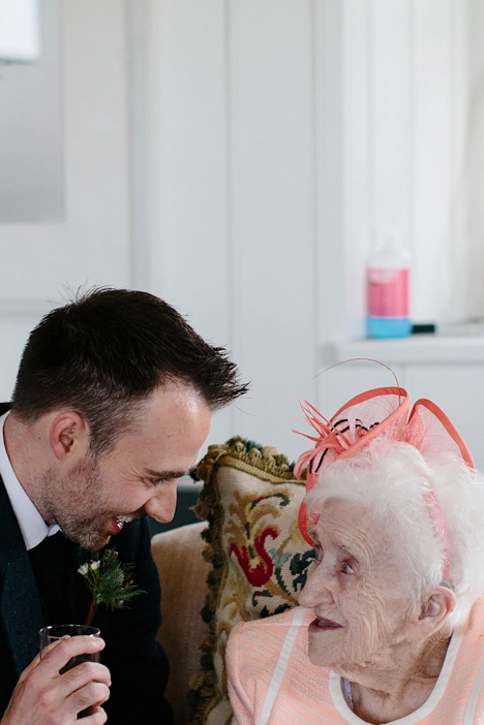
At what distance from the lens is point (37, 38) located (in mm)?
2637

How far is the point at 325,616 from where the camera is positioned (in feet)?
4.83

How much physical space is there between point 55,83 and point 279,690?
60.6 inches

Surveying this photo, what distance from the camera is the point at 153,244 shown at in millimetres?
2605

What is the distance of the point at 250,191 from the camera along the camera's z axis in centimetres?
264

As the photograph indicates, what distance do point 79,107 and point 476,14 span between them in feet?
3.46

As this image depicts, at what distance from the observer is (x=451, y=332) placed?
2.84 m

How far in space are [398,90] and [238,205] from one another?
474 mm

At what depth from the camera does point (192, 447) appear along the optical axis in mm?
1493

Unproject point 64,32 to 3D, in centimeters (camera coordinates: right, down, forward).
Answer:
(-36, -68, 262)

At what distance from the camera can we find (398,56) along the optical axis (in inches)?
110

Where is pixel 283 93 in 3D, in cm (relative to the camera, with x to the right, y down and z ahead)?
(9, -55, 261)

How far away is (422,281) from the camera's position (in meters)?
2.89

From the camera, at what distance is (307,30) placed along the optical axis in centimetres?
260

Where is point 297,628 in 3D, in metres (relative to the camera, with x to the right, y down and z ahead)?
(0.07, 0.35, 1.58)

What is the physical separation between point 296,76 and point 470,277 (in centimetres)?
76

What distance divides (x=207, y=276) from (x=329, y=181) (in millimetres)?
323

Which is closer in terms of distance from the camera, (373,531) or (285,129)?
(373,531)

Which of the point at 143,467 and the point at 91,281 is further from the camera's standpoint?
the point at 91,281

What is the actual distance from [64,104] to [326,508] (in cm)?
141

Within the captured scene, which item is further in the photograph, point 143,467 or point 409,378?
point 409,378
